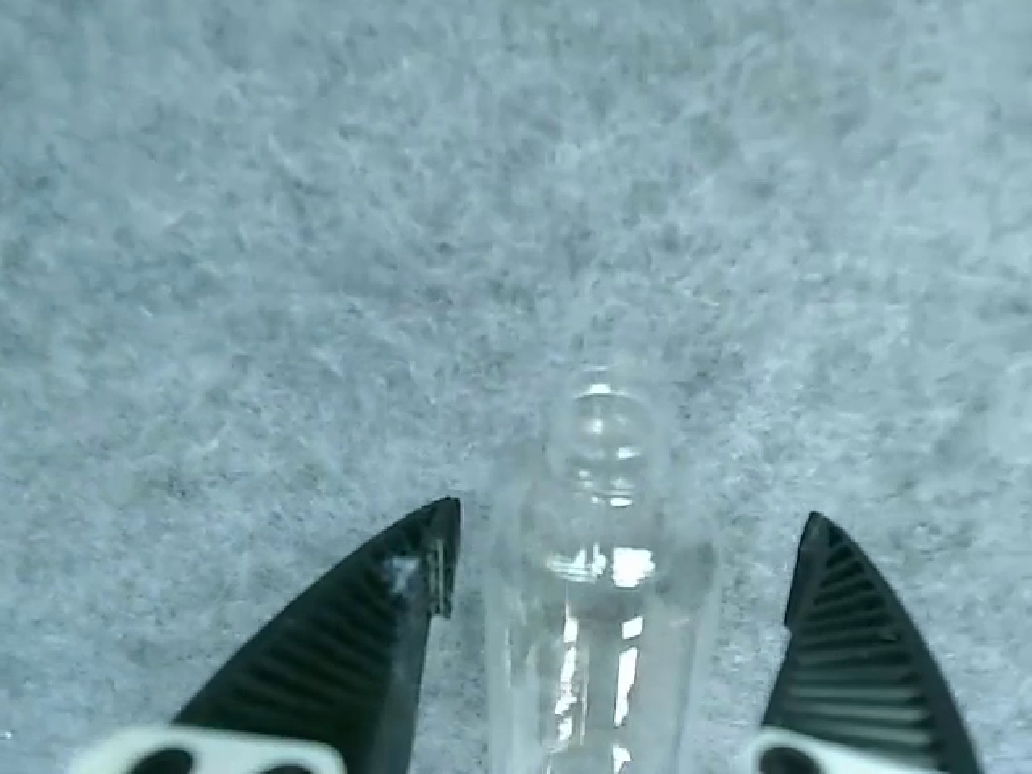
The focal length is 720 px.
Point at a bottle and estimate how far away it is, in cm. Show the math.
Location: (600, 576)
Edges: (486, 570), (718, 570)
Size in pixels = 718 - 486 = 232 px
Physical size ≈ 4.8 cm
Depth = focal length × physical size / size in pixels = 720 × 4.8 / 232 = 14.9 cm
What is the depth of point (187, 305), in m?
0.130
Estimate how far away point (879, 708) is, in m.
0.080
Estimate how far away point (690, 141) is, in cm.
11.1
